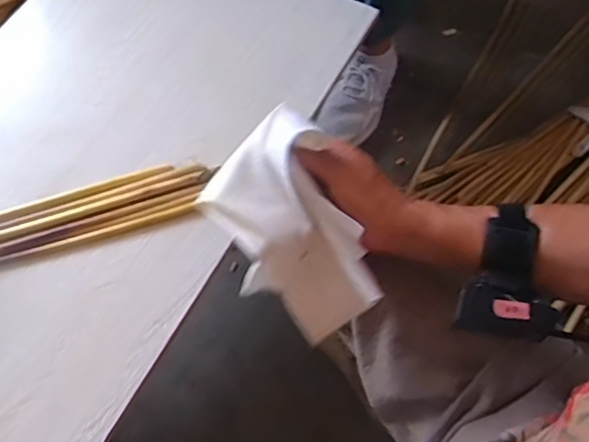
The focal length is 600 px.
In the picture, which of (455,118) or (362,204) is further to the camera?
(455,118)

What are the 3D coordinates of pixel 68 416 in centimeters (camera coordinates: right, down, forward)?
(-22.1, 19.1, 58.3)

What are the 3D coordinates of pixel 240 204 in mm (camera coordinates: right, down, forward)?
(-43, -13, 472)

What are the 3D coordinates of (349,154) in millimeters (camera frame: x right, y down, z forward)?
(44, -54, 479)

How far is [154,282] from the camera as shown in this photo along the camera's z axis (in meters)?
0.64

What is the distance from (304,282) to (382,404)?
15.7 cm

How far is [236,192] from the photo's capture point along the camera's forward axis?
1.546ft

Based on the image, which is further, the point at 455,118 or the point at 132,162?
the point at 455,118

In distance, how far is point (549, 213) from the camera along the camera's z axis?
0.43 metres

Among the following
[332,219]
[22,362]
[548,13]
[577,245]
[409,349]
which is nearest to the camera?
[577,245]

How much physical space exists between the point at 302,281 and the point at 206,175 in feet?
0.79

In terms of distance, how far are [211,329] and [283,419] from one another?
0.18m

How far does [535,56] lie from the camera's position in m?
1.11

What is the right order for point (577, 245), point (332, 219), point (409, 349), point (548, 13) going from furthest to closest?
point (548, 13)
point (409, 349)
point (332, 219)
point (577, 245)

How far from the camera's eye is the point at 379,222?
1.480ft

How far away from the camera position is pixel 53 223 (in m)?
0.67

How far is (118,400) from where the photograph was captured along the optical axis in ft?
1.95

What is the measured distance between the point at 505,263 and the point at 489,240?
0.067 ft

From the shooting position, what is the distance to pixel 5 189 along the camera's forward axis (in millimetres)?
758

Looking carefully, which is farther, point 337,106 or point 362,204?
point 337,106

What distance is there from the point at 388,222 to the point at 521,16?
83.9 cm

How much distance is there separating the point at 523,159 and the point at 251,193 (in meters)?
0.62

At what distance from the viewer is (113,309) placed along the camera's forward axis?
0.63 meters
